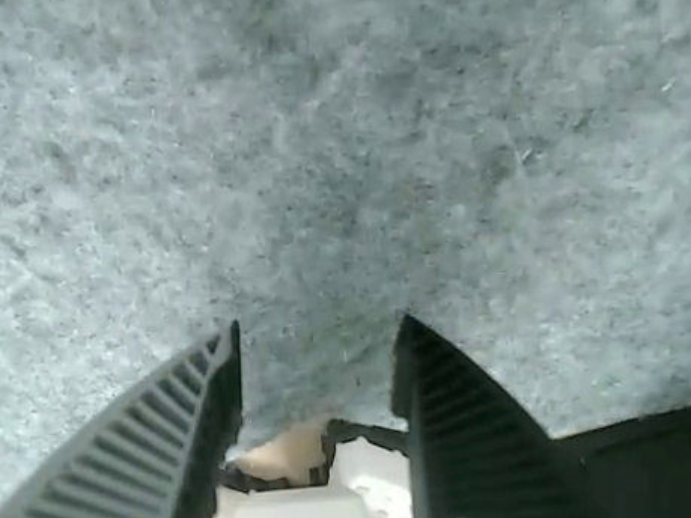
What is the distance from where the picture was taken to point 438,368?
116 mm

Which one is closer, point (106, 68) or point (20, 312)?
point (106, 68)

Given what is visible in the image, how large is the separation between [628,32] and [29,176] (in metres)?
0.136

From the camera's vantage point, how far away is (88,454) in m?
0.092

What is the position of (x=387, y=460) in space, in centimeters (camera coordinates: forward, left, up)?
(23.4, -1.4, -6.8)

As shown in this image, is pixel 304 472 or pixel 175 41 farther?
pixel 304 472

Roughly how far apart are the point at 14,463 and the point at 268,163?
14.4cm

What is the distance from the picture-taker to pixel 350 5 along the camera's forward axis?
0.136m

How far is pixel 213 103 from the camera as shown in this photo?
146 mm

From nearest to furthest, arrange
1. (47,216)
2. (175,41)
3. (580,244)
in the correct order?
(175,41) < (47,216) < (580,244)

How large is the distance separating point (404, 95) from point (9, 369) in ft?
0.442

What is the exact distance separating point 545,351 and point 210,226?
0.114 metres

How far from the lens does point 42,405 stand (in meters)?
0.202

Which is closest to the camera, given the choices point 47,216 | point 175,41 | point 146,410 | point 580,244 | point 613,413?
point 146,410

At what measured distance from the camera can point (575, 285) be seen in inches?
7.82

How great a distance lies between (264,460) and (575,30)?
6.86 inches

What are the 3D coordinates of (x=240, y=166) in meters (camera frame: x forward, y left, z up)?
(0.158, 0.025, 0.022)

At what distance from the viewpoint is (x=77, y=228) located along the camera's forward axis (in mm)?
163

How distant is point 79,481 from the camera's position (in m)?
0.087

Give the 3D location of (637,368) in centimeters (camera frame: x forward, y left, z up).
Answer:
(22.7, -9.3, -3.5)

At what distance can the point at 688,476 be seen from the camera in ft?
0.798

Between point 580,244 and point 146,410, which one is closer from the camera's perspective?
point 146,410

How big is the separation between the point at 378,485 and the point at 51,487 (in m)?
0.156
